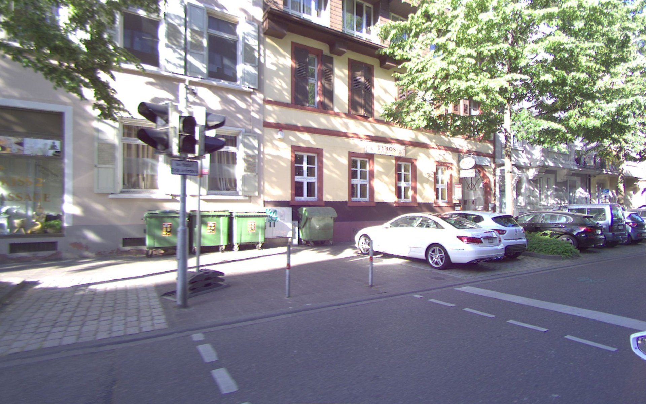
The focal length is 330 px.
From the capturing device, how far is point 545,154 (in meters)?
22.0

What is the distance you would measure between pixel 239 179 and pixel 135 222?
11.8 ft

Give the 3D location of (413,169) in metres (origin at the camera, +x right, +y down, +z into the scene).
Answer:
(4.39, -1.69, 16.61)

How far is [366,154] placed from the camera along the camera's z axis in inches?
595

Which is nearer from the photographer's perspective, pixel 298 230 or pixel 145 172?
pixel 145 172

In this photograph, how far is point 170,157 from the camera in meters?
5.07

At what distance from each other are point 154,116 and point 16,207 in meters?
7.65

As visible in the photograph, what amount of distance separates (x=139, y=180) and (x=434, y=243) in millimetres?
9294

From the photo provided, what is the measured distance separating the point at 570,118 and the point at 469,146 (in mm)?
8232

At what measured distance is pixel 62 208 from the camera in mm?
9405

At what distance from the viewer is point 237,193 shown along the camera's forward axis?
12.2 m

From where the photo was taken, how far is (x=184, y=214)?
33.4 feet

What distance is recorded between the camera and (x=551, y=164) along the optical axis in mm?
22186

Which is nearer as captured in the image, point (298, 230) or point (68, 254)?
point (68, 254)

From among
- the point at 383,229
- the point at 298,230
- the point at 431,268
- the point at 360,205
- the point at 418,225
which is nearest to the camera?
the point at 431,268

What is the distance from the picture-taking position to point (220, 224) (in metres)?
10.9

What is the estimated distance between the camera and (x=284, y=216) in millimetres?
12527

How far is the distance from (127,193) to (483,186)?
1838 cm

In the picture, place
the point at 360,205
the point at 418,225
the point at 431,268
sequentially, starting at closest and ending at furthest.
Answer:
the point at 431,268, the point at 418,225, the point at 360,205

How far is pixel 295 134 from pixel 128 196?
6257 mm

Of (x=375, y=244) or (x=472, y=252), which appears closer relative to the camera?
(x=472, y=252)

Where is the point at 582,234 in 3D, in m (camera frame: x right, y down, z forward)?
(9.18, 1.04, 11.81)

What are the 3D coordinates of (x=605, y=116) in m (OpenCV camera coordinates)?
(10.41, -3.11, 12.30)
